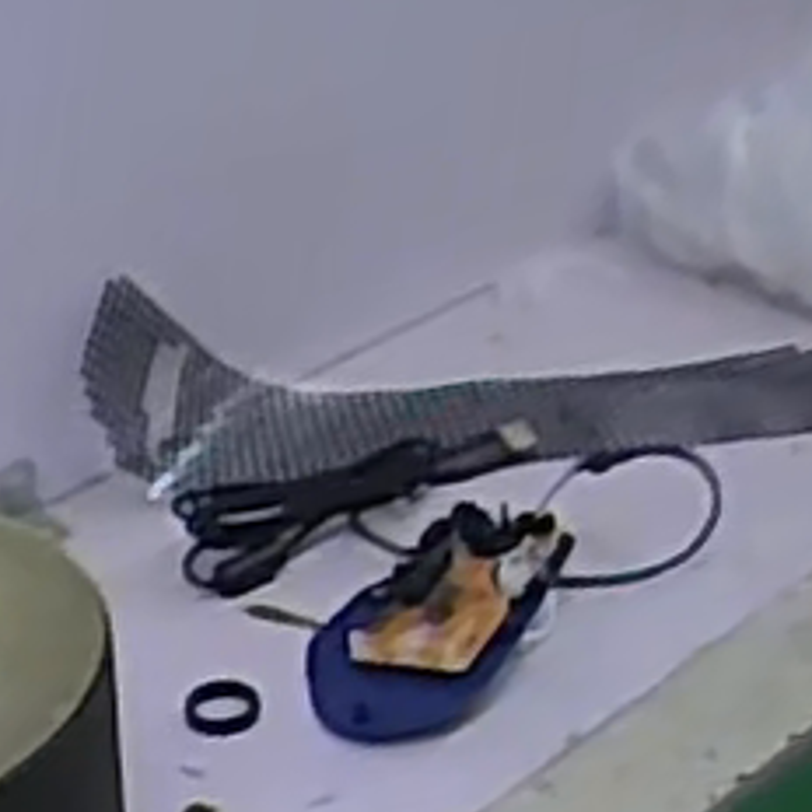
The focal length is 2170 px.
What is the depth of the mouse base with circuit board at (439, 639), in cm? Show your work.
Endpoints: (326, 730), (558, 521)
True span ≈ 10.2 cm
Apparent span = √((558 - 326)² + (730 - 521)²) = 312 px
Distance from the camera = focal length · true span / apparent span = 2170 · 10.2 / 312 = 70.9 cm
